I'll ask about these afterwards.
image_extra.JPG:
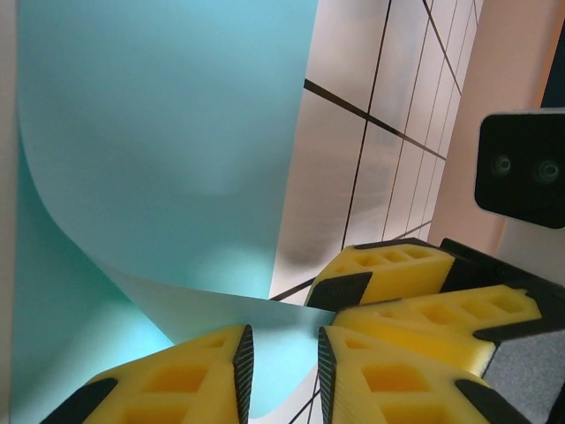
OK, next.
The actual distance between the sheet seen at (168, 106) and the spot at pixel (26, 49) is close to 3cm.
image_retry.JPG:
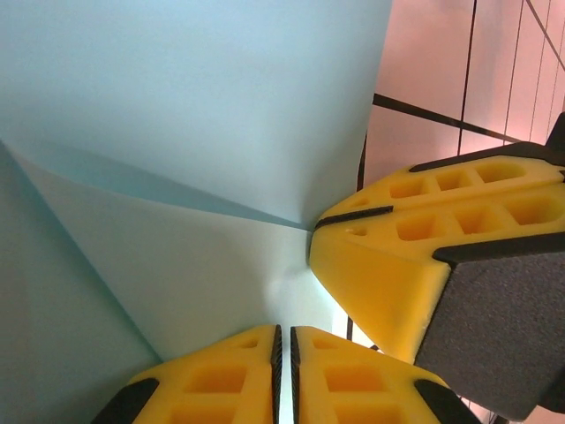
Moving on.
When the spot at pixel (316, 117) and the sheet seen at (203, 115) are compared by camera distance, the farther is the spot at pixel (316, 117).
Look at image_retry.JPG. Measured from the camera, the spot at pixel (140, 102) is 6cm away.
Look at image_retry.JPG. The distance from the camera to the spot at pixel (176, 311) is 8cm.
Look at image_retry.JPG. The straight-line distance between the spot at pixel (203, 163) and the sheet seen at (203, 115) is 1cm.
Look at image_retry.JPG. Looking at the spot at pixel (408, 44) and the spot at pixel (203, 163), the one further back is the spot at pixel (408, 44).
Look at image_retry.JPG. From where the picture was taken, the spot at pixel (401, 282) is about 8cm away.
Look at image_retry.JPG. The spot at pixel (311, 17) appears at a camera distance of 9cm.
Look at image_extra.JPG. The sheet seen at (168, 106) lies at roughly 9cm from the camera.
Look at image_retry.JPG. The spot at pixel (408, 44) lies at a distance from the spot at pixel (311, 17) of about 6cm.
